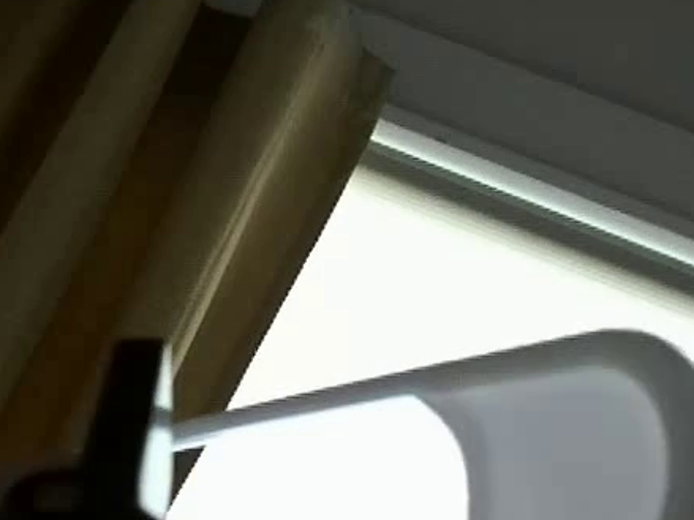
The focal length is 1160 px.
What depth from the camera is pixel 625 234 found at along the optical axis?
1.456m

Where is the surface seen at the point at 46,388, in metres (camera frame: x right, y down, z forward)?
(-0.269, 0.115, 1.021)

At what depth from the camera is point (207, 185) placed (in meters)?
1.085

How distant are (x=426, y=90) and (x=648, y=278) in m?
0.366

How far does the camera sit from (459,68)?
1533 millimetres

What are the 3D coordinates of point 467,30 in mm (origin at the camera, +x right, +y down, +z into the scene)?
(158, -308, 1571)

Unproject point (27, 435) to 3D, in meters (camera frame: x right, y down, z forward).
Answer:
(-0.281, 0.154, 1.001)

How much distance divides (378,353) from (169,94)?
0.410m

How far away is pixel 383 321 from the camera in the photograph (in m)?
1.397

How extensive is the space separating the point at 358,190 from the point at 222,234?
0.409 metres

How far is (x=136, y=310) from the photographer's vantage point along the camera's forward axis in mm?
1029

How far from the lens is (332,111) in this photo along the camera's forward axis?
4.063 ft

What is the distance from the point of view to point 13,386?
3.285ft

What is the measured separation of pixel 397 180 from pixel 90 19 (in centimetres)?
45.3

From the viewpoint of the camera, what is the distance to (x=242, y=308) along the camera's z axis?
112.8 centimetres

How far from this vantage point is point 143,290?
40.80 inches
